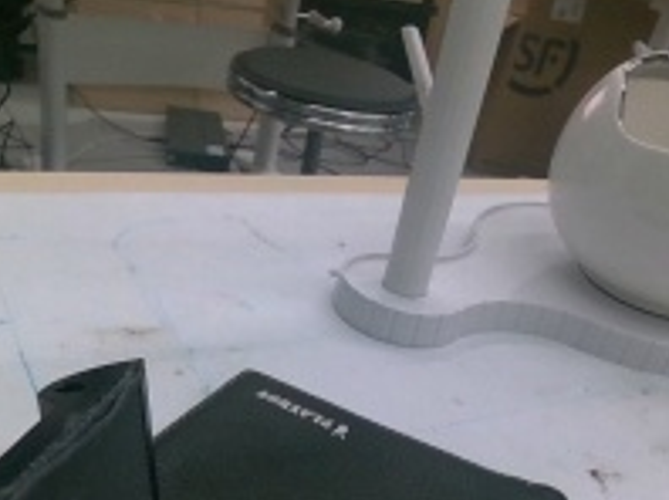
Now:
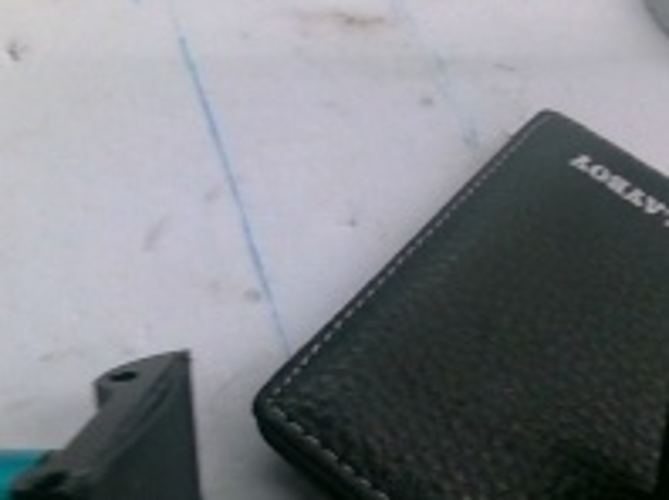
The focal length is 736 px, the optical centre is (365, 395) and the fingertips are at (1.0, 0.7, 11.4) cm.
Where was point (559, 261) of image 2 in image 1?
[241, 446]
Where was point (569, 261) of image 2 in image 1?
[248, 446]
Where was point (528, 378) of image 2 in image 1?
out of view
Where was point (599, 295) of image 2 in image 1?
[270, 460]
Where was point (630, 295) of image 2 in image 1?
[288, 459]
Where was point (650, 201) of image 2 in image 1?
[304, 410]
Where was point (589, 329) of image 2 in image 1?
[257, 479]
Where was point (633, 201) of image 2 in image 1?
[293, 411]
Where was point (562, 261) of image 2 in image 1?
[243, 446]
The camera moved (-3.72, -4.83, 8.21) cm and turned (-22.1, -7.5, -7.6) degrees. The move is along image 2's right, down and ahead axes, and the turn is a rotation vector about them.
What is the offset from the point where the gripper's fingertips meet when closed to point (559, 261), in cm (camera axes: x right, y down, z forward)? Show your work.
Match in image 1: (241, 446)
Lens distortion: small
Without the rotation = (241, 446) rotated by (22.1, 7.5, 7.6) degrees = (349, 144)
Parallax in x = 349 - 559 = -210 px
Pixels from centre = 349 - 365 = -16 px
Depth = (focal length × move right - pixels from centre × move ahead) / parallax = (736 × (-3.72) - (-16) × 8.21) / (-210) = (-2737.92 - (-131.36)) / (-210) = -2606.56 / (-210) = 12.4 cm
Right of the camera = (x - centre x) × depth / focal length = (559 - 365) × 12.4 / 736 = 3.3 cm
Down from the camera = (y - centre y) × depth / focal length = (261 - 395) × 12.4 / 736 = -2.3 cm
From the fingertips = (right, down, depth) - fingertips = (3.3, -2.3, 12.4) - (1.0, 0.7, 11.4) = (2.3, -3.0, 1.0) cm
If I closed now, would that point be between the fingertips? no
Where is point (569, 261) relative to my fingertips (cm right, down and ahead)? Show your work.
Match in image 1: (248, 446)
Lens distortion: small
Without the rotation = (248, 446) rotated by (22.1, 7.5, 7.6) degrees = (356, 145)
Parallax in x = 356 - 569 = -213 px
Pixels from centre = 356 - 365 = -9 px
Depth = (focal length × move right - pixels from centre × move ahead) / parallax = (736 × (-3.72) - (-9) × 8.21) / (-213) = (-2737.92 - (-73.89)) / (-213) = -2664.03 / (-213) = 12.5 cm
Right of the camera = (x - centre x) × depth / focal length = (569 - 365) × 12.5 / 736 = 3.5 cm
Down from the camera = (y - centre y) × depth / focal length = (261 - 395) × 12.5 / 736 = -2.3 cm
From the fingertips = (right, down, depth) - fingertips = (3.5, -2.3, 12.5) - (1.0, 0.7, 11.4) = (2.5, -3.0, 1.1) cm
If I closed now, would that point be between the fingertips? no
